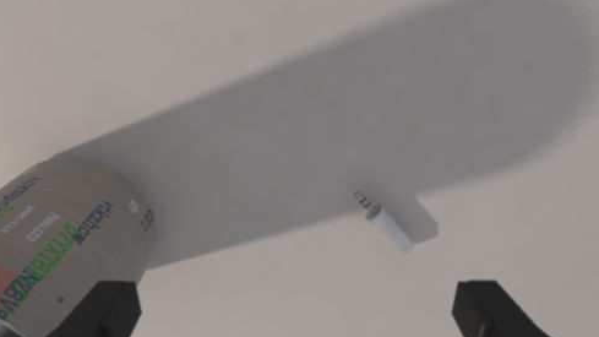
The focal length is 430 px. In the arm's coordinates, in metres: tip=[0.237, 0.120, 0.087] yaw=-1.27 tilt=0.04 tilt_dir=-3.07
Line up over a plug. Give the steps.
Plug: at (386, 225)
Where the gripper would land: (297, 155)
Offset right in the image ~ 0.043 m
Offset up in the image ~ -0.033 m
Image right, in the arm's axes = (cos(yaw), sin(yaw)) = (cos(-1.27), sin(-1.27)) = (0.296, -0.955)
Image up, in the arm's axes = (-sin(yaw), cos(yaw)) = (0.955, 0.296)
Move = offset right * image right + offset up * image up = 0.043 * (0.296, -0.955) + (-0.033) * (0.955, 0.296) = (-0.019, -0.051) m
Goal = tip + move = (0.237, 0.120) + (-0.019, -0.051) = (0.218, 0.069) m
Length of the move = sqrt((-0.019)**2 + (-0.051)**2) = 0.054 m
Lined up to begin with (within 0.02 m)? 0.054 >= 0.02, so no
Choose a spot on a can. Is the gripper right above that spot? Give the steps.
Can: at (9, 281)
Where the gripper would land: (297, 155)
Offset right in the image ~ -0.087 m
Offset up in the image ~ -0.006 m
Image right, in the arm's axes = (cos(yaw), sin(yaw)) = (cos(-1.27), sin(-1.27)) = (0.296, -0.955)
Image up, in the arm's axes = (-sin(yaw), cos(yaw)) = (0.955, 0.296)
Move = offset right * image right + offset up * image up = -0.087 * (0.296, -0.955) + (-0.006) * (0.955, 0.296) = (-0.031, 0.081) m
Goal = tip + move = (0.237, 0.120) + (-0.031, 0.081) = (0.206, 0.201) m
Length of the move = sqrt((-0.031)**2 + 0.081**2) = 0.087 m
Lined up (within 0.02 m)? 0.087 >= 0.02, so no
